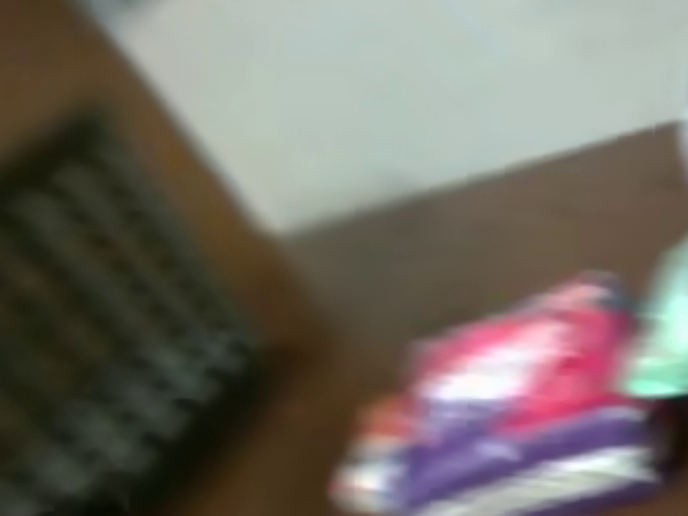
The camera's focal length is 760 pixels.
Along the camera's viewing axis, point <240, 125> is 41 inches out.
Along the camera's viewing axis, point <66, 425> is 23 inches out.
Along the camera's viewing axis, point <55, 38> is 43 inches out.
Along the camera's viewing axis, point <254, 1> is 35 inches out.
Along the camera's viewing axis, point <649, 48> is 24 inches out.
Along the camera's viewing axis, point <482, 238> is 27 inches out.
